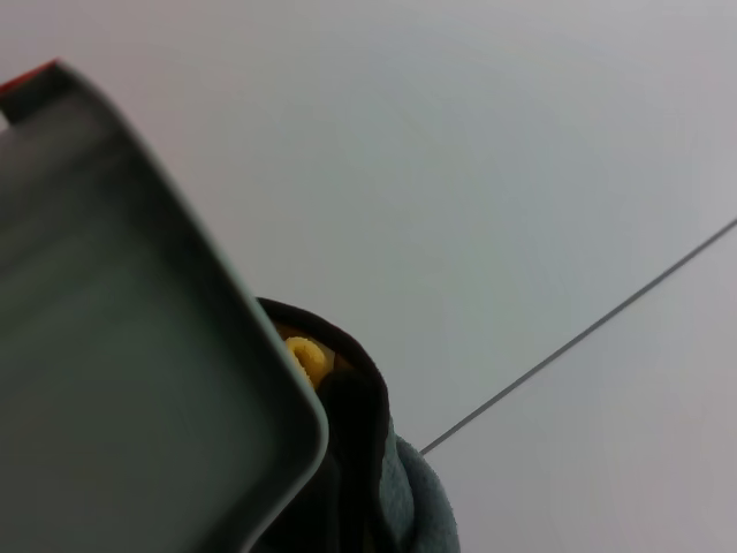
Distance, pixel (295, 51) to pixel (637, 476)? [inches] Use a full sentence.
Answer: Taking depth into account, pixel (295, 51) and pixel (637, 476) are 15.6 in apart.
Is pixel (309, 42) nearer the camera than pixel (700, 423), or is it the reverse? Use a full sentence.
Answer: The nearer to the camera, of pixel (309, 42) and pixel (700, 423), is pixel (309, 42).
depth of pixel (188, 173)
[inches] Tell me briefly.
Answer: The photo places pixel (188, 173) at a depth of 17.5 in.
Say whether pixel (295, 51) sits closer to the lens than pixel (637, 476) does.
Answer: yes
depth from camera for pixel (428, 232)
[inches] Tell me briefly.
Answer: Measured from the camera, pixel (428, 232) is 18.9 in away.
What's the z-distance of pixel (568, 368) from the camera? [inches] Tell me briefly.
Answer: Pixel (568, 368) is at a depth of 20.2 in.
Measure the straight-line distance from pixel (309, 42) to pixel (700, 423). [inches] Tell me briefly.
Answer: The distance of pixel (309, 42) from pixel (700, 423) is about 16.0 in.
